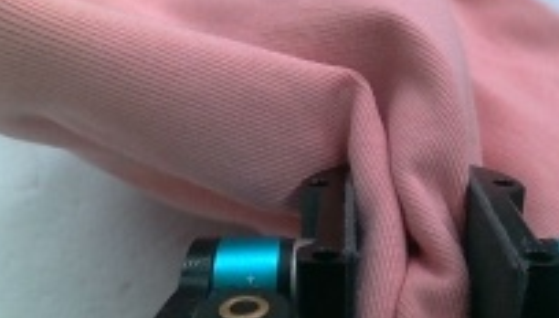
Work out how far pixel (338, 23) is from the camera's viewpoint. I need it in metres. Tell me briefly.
From the viewpoint of this photo, pixel (338, 23) is 0.110 m away.
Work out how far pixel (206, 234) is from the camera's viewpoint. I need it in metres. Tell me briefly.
From the viewpoint of this photo, pixel (206, 234) is 0.138 m away.
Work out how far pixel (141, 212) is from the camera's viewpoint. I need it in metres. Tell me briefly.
From the viewpoint of this photo, pixel (141, 212) is 0.146 m away.
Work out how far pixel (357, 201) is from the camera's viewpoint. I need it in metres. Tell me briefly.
From the viewpoint of this photo, pixel (357, 201) is 0.098 m away.
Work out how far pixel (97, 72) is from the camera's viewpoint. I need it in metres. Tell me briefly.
From the viewpoint of this photo, pixel (97, 72) is 0.098 m away.
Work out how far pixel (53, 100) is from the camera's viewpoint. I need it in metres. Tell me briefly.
From the viewpoint of this photo, pixel (53, 100) is 0.102 m away.
